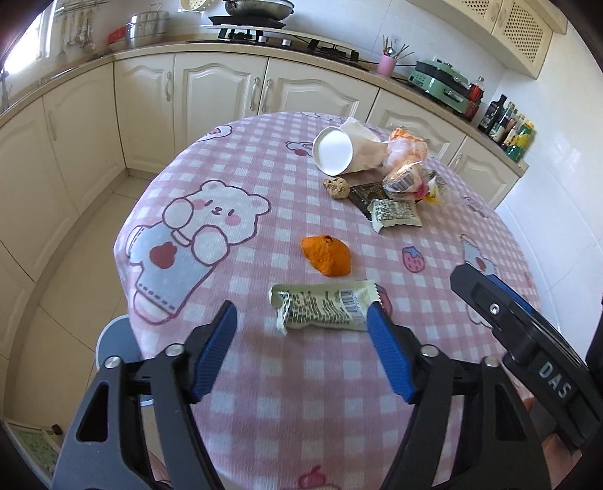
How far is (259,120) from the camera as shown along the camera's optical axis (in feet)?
1.004

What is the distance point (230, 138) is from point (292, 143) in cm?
7.9

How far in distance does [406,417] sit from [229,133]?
13.12 inches

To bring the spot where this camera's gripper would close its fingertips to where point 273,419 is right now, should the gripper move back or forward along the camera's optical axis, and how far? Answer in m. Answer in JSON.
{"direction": "back", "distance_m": 0.035}

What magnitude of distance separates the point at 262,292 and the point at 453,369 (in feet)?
0.375

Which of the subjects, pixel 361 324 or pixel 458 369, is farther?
pixel 361 324

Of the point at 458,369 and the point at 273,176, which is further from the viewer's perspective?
the point at 273,176

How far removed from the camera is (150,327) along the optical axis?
109 mm

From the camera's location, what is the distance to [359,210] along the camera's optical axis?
22.2 cm

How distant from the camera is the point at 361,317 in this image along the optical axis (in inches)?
5.63

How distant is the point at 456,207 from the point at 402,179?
6.76 inches

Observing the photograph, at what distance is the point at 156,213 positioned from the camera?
15.9 cm

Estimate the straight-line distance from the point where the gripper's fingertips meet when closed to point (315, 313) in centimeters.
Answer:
1.0

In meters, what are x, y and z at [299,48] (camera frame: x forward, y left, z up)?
(0.692, 0.006, 0.794)

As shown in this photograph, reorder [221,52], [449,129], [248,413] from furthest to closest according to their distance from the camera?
[449,129] → [221,52] → [248,413]

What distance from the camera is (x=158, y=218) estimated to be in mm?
156

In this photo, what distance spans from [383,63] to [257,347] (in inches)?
50.60

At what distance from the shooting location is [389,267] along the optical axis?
0.604 ft

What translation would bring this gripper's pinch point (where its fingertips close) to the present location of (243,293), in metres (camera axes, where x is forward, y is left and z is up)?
(0.009, 0.035, 0.005)

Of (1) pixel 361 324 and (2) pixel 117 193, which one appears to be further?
(2) pixel 117 193

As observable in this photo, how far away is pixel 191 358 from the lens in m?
0.070

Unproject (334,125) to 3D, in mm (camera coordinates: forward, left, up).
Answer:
(353, -56, 202)

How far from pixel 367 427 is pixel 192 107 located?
1.090 meters

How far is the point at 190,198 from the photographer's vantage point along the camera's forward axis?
178 mm

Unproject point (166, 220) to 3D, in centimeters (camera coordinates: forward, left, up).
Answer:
(15.6, 10.3, 1.9)

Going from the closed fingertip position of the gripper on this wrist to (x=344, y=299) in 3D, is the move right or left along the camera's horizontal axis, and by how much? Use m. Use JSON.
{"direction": "right", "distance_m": 0.029}

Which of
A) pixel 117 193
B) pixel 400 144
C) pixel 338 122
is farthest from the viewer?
pixel 117 193
